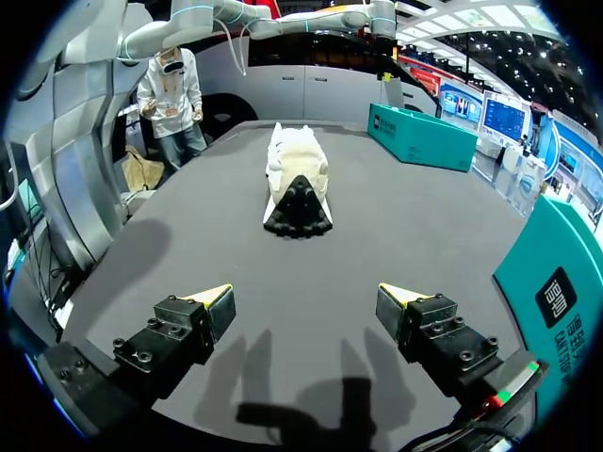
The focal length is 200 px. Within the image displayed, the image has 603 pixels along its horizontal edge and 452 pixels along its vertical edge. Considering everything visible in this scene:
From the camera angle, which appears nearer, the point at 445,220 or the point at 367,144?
the point at 445,220

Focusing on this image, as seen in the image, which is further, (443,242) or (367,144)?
(367,144)

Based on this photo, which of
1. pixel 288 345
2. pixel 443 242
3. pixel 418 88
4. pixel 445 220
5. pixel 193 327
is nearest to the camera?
pixel 193 327

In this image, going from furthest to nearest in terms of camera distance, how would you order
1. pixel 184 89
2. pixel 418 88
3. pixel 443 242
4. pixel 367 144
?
pixel 418 88, pixel 184 89, pixel 367 144, pixel 443 242

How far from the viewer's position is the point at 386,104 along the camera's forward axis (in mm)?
2311

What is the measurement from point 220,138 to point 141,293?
0.68 m

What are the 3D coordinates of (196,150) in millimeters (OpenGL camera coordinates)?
(-888, 542, -1384)

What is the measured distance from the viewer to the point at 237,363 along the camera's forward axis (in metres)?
0.13

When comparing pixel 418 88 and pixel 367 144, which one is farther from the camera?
pixel 418 88

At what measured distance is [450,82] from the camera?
3315 millimetres

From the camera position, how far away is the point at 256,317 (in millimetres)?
166

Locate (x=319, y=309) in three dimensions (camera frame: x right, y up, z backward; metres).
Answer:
(0.013, -0.088, -0.177)

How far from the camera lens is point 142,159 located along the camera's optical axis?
4.380 feet

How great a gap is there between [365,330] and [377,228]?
15.7cm

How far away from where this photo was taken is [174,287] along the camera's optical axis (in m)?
0.18

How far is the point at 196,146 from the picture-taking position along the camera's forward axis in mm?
1370

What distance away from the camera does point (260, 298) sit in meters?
0.18

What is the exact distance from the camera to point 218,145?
2.002ft

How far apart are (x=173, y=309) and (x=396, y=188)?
16.11 inches

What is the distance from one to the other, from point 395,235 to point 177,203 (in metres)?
0.37

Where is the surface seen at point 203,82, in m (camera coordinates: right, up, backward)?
(-1.428, 1.869, -2.035)

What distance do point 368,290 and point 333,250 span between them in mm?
68

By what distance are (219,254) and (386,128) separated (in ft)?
2.09
